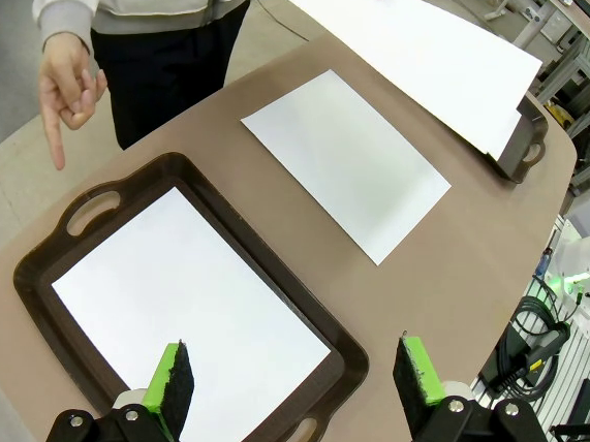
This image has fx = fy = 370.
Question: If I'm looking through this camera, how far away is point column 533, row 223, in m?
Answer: around 0.621 meters

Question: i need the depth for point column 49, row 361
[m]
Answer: around 0.366 meters

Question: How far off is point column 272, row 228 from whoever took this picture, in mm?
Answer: around 498 millimeters

